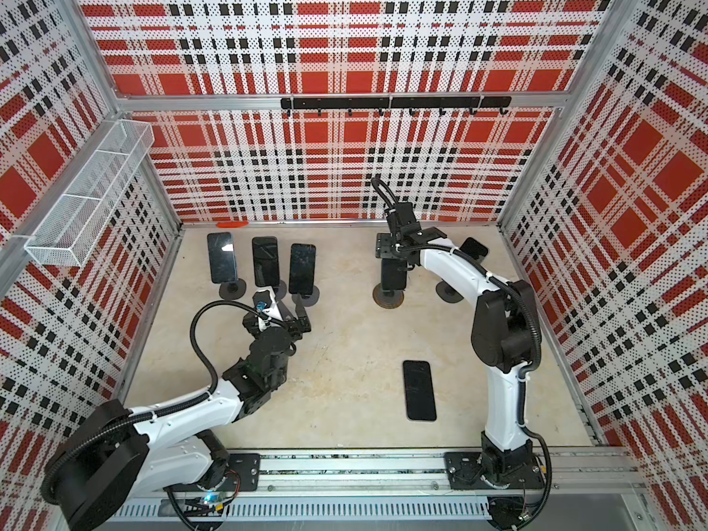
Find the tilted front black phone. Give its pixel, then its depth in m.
(420, 399), 0.843 m
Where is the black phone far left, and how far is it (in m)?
(217, 241), 0.994 m
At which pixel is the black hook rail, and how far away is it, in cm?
(472, 103), 89.4 cm
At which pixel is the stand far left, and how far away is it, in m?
(233, 291), 1.041 m
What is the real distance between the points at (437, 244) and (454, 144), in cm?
50.3
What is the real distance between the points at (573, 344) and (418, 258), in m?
0.58
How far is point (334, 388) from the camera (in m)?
0.88
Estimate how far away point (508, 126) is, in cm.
99.1
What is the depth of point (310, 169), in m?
1.12
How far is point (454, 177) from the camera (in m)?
1.15
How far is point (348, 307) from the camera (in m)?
1.02
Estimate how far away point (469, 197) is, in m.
1.20
